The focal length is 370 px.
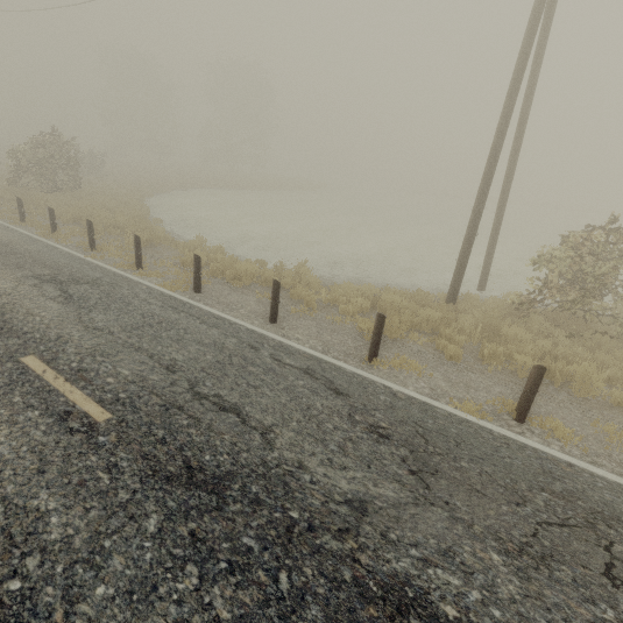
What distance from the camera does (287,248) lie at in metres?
17.0

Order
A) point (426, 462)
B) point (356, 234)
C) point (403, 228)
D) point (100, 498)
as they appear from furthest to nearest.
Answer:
1. point (403, 228)
2. point (356, 234)
3. point (426, 462)
4. point (100, 498)

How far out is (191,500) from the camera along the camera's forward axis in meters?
3.71

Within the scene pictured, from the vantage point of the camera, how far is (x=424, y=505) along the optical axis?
405 centimetres

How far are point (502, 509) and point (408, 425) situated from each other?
1.51 meters

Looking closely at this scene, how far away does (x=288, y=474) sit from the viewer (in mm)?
4188

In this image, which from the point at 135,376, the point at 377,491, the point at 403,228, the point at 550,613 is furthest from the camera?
the point at 403,228

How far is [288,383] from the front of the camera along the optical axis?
19.5ft

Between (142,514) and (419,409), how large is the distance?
13.4 ft

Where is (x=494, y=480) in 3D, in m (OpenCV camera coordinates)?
(2.21, 2.05, 4.59)

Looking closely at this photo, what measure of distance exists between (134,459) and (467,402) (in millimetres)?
5255

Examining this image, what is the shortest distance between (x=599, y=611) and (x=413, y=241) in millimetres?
21201

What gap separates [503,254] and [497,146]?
14749mm

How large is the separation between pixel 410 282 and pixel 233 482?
1135cm

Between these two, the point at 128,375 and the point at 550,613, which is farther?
the point at 128,375

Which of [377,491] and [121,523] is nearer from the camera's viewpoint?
[121,523]

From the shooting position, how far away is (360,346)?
802 centimetres

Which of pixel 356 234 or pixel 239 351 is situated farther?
pixel 356 234

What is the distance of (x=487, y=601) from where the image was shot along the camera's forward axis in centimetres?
321

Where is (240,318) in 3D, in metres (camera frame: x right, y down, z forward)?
(-1.65, 0.16, 8.49)
